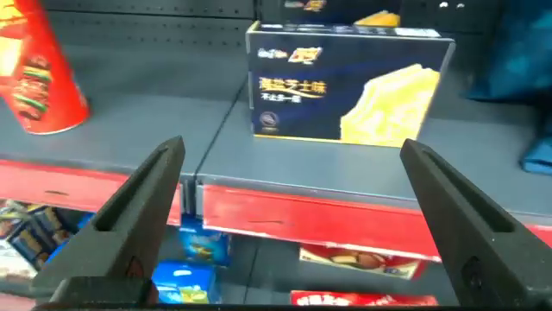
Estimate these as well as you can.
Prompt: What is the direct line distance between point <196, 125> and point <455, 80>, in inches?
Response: roughly 13.8 in

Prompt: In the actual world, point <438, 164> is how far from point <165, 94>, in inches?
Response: roughly 13.1 in

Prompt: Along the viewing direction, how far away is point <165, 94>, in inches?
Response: roughly 14.1 in

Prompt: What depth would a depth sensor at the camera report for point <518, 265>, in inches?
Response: roughly 2.6 in

